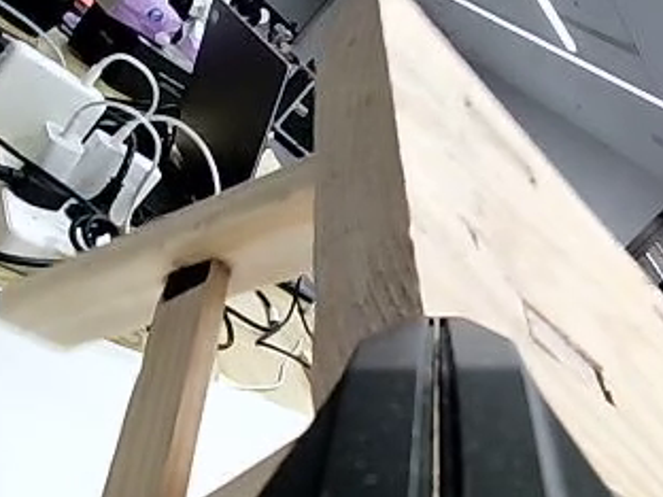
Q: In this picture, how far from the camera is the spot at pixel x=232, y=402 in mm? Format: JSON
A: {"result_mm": 557}
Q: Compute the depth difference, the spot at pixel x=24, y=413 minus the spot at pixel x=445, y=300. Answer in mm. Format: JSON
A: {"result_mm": 272}
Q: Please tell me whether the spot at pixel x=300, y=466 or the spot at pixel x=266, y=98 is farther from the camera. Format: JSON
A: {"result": "spot at pixel x=266, y=98"}
